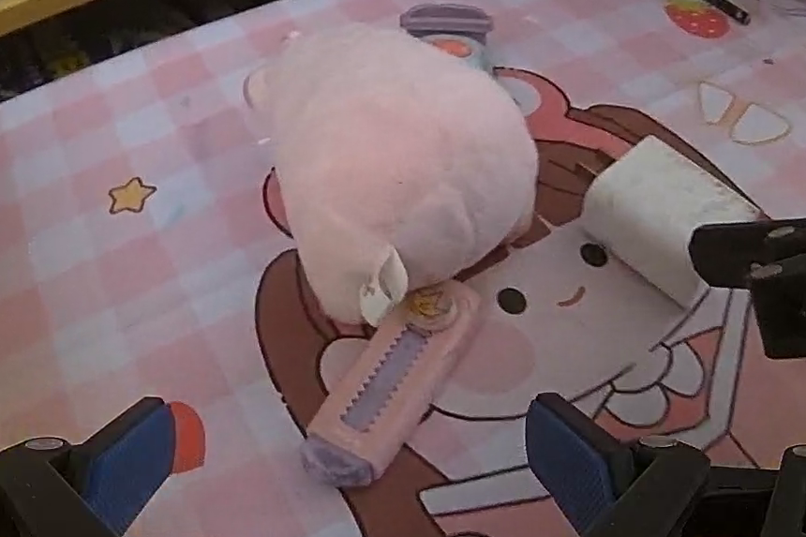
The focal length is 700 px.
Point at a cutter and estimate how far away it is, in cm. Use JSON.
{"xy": [394, 389], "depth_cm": 19.2}
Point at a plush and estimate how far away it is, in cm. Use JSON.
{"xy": [398, 201], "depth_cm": 18.1}
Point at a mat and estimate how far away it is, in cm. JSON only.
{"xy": [89, 248], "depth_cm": 25.4}
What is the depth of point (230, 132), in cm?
29.2
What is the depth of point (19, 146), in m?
0.297
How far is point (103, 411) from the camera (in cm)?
20.8
